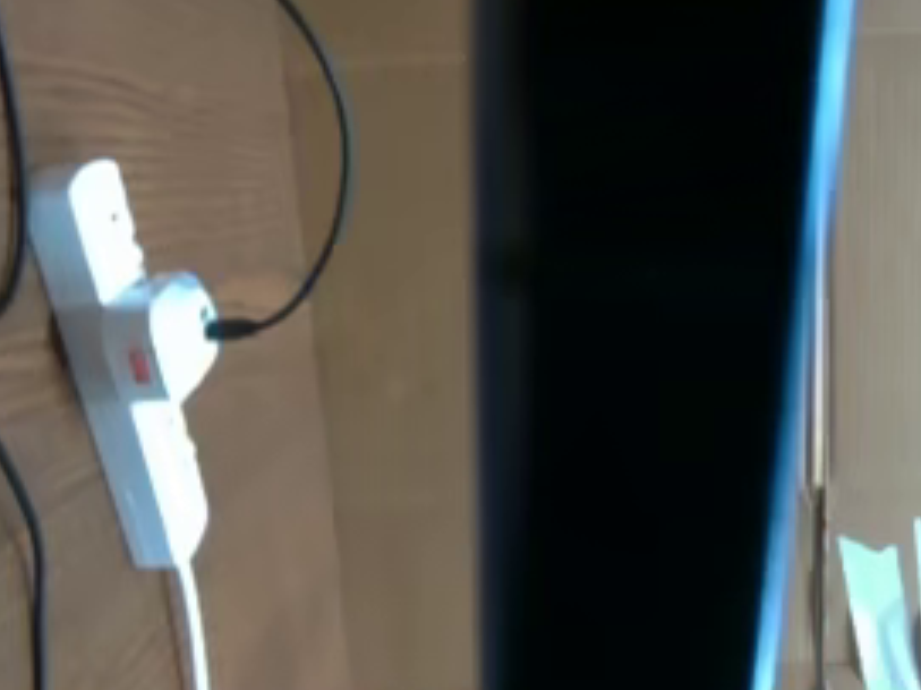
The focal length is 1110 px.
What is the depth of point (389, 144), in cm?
93.8
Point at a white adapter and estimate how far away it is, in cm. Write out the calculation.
Position in the image: (130, 317)
Edges: (75, 381), (208, 340)
Size in the image = √((208 - 75)² + (381 - 340)²) = 139 px
Physical size ≈ 6.4 cm
Depth = focal length · physical size / size in the image = 1110 · 6.4 / 139 = 51.1 cm
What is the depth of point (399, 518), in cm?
102.0
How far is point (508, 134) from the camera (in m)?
0.04
